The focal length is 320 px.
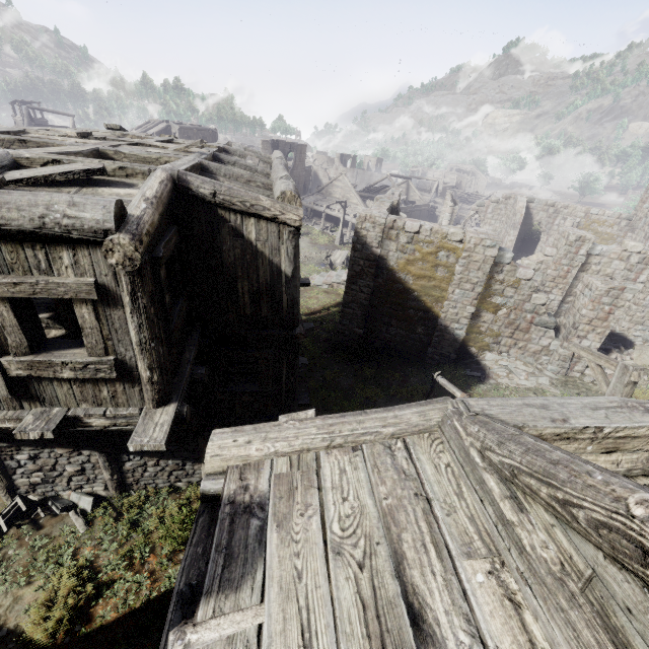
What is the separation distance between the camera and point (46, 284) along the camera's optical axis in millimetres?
3904

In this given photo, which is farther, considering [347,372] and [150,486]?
[347,372]

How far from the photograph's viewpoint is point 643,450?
3.22 metres

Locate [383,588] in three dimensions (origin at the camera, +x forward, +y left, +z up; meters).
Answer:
(2.00, -0.37, -1.63)

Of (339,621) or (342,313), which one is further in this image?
(342,313)

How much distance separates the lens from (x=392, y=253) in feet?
48.6

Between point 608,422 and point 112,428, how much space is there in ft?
30.4

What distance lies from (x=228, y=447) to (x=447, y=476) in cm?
195

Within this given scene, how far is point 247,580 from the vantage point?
2.17 m

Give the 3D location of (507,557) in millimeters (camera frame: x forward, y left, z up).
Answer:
(2109, -1190, -1513)

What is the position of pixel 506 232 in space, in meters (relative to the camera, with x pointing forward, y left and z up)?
(28.28, -15.86, 8.00)

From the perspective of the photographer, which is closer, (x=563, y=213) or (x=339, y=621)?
(x=339, y=621)

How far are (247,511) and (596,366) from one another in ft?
26.7

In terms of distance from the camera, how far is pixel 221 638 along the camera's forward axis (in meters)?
1.91

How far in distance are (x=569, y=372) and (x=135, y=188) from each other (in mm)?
17744

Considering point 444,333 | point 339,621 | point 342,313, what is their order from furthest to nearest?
point 342,313, point 444,333, point 339,621

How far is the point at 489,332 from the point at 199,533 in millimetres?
15414

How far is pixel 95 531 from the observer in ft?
26.3

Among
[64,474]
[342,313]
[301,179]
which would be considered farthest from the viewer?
[301,179]

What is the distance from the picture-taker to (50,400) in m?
4.79

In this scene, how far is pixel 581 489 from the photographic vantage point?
5.49ft

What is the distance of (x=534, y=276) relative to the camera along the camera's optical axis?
1823cm

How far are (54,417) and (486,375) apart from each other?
15243mm
